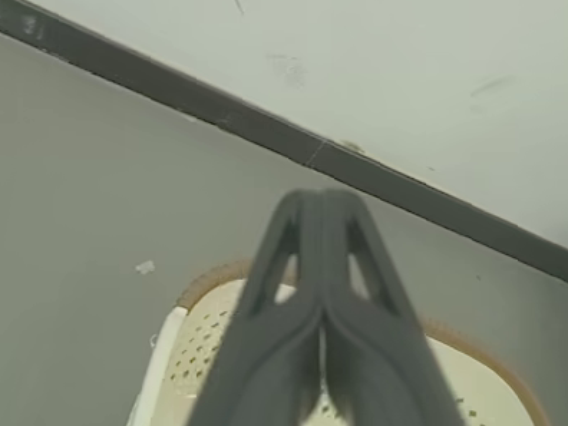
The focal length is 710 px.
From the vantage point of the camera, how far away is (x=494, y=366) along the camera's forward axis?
0.516 metres

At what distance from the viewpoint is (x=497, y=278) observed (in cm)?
80.0

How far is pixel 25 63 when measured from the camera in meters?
0.666

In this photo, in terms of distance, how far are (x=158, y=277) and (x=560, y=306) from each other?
483 mm

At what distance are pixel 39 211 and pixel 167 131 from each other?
0.515 ft

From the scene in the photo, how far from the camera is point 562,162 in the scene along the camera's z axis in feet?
2.309

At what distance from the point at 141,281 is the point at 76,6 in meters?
0.268

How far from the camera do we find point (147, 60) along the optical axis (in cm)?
68.9

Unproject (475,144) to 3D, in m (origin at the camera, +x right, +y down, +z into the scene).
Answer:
(0.197, -0.070, 0.706)

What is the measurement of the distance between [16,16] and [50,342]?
0.318m

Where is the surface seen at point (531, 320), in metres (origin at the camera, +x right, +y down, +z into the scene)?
(0.276, 0.119, 0.787)

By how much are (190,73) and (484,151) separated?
31.0 cm

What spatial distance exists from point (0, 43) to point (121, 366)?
0.331 metres

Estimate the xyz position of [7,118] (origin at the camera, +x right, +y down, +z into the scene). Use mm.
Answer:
(-242, -84, 626)

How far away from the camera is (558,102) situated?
644mm

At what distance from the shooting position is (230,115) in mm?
723

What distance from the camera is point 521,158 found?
0.711 m

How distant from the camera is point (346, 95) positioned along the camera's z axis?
0.685m
